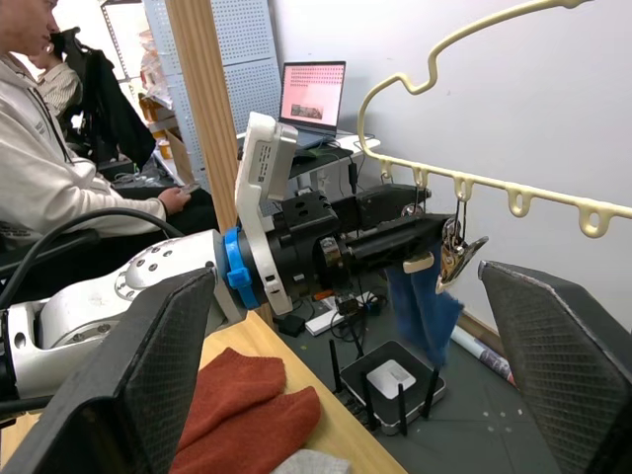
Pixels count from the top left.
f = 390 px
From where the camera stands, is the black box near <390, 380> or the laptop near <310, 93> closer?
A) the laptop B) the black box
B)
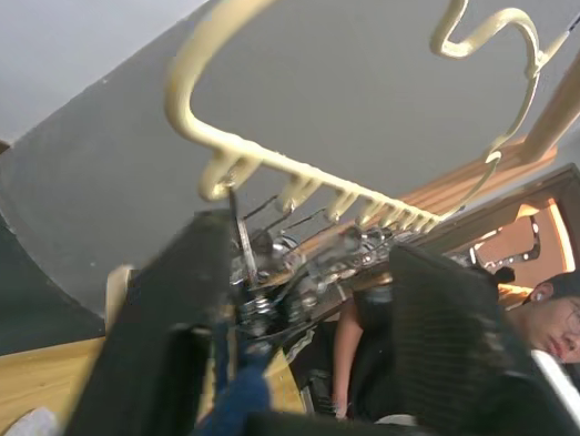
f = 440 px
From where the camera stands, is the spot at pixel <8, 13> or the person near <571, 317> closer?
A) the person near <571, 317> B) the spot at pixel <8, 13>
B)
